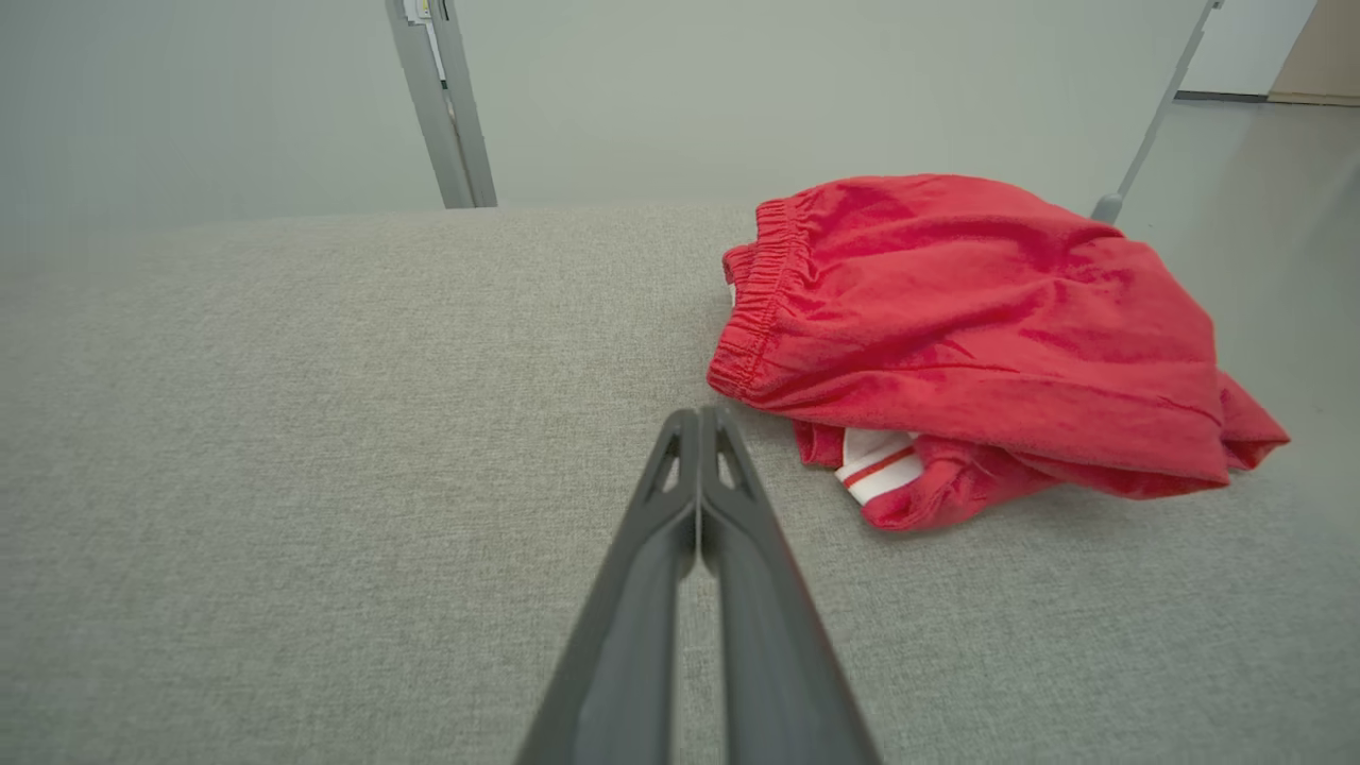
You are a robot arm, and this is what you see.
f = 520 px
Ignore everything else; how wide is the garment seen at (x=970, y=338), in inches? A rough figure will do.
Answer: 7 inches
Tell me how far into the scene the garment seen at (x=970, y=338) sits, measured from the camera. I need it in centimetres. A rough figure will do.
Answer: 19 centimetres
